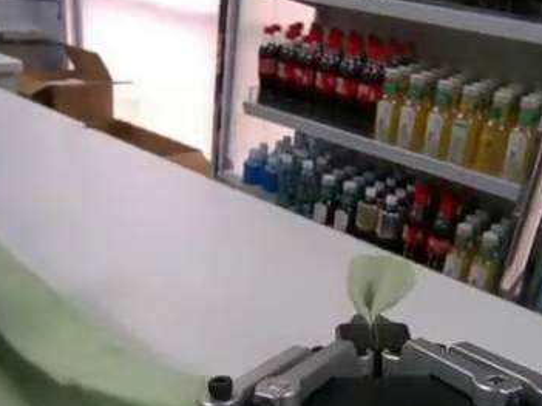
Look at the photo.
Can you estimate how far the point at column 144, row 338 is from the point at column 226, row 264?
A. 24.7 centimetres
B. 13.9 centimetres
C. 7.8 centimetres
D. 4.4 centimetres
B
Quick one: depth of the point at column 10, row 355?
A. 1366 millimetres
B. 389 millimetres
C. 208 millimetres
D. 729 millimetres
B
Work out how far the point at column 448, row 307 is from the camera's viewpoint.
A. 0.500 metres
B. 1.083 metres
A
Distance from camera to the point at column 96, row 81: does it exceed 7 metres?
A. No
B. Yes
A
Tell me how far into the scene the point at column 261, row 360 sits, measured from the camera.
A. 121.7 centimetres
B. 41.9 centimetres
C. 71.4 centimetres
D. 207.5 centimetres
B
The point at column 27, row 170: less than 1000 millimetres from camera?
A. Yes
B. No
A
